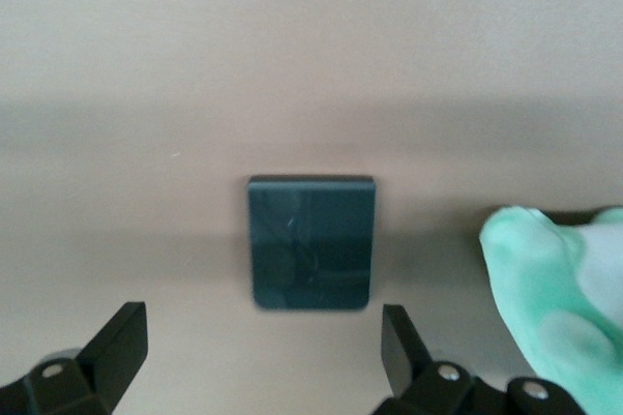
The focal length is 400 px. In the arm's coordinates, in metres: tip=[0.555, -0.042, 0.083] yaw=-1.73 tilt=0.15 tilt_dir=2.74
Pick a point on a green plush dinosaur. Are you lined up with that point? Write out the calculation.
Green plush dinosaur: at (555, 274)
Where the gripper would land: (280, 231)
Gap right in the image ≈ 0.132 m
Gap up in the image ≈ 0.002 m
Image right, in the arm's axes = (cos(yaw), sin(yaw)) = (cos(-1.73), sin(-1.73)) = (-0.159, -0.987)
Image up, in the arm's axes = (-sin(yaw), cos(yaw)) = (0.987, -0.159)
Move = gap right × image right + gap up × image up = 0.132 × (-0.159, -0.987) + 0.002 × (0.987, -0.159) = (-0.019, -0.131) m
Goal = tip + move = (0.555, -0.042) + (-0.019, -0.131) = (0.536, -0.173) m
Distance to move = √((-0.019)² + (-0.131)²) = 0.132 m
Lined up (within 0.02 m)? 0.132 ≥ 0.02, so no
